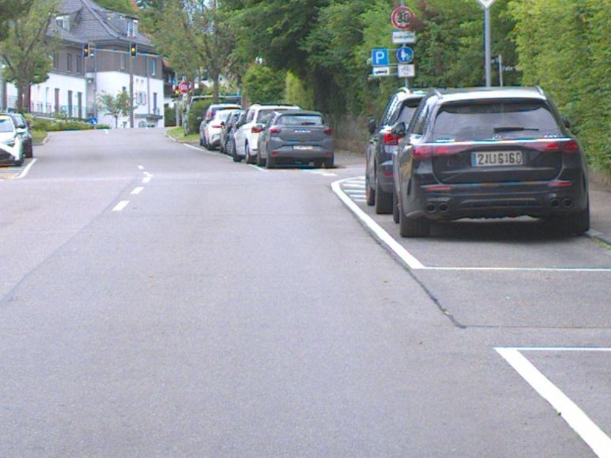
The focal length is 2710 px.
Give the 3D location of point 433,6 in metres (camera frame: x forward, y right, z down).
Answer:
(69.25, 3.28, -5.66)

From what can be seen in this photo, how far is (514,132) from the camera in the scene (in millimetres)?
26443

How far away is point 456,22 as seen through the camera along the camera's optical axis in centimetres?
6880

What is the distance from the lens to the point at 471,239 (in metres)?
27.1

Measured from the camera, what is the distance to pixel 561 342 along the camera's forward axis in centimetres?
1616

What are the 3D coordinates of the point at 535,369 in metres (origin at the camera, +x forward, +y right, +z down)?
(14.71, 1.24, 0.75)

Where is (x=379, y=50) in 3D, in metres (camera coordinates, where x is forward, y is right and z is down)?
(76.84, 2.10, -5.03)

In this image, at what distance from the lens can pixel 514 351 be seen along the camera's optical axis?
15.5 metres

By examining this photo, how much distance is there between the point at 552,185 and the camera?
26492mm

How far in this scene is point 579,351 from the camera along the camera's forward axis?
613 inches

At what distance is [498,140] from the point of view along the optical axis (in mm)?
26507

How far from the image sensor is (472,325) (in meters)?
17.1
